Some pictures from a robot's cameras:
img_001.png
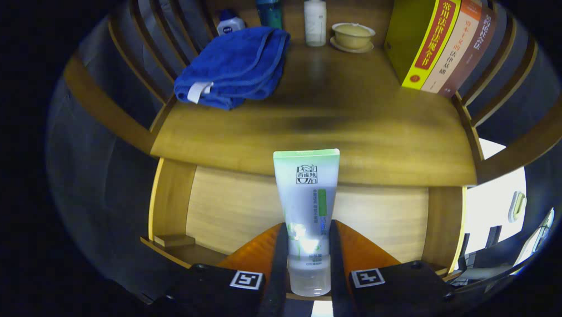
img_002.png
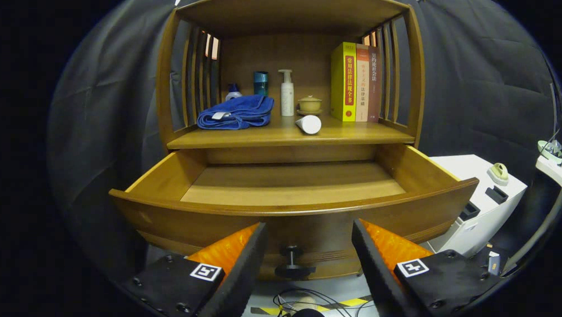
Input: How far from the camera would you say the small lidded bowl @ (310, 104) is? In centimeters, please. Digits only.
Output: 57.4
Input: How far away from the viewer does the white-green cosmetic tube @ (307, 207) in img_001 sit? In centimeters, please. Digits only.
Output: 12.0
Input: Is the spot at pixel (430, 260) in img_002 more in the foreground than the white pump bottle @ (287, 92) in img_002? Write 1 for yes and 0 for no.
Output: 1
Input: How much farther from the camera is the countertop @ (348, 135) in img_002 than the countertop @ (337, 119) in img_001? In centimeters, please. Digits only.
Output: 13.8
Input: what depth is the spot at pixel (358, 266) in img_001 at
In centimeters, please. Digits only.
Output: 7.1
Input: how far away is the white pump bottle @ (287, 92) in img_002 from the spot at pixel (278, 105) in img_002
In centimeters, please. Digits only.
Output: 7.9
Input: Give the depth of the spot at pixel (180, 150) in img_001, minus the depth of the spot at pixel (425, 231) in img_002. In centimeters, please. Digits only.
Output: 7.7
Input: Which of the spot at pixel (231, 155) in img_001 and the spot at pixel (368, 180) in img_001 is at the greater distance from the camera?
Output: spot at pixel (231, 155) in img_001
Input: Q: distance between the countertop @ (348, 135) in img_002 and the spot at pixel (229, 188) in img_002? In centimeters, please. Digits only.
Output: 30.6
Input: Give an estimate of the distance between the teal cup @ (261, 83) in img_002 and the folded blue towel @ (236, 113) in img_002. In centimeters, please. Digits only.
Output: 23.3
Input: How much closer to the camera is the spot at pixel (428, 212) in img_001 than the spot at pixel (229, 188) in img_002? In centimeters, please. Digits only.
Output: 18.6
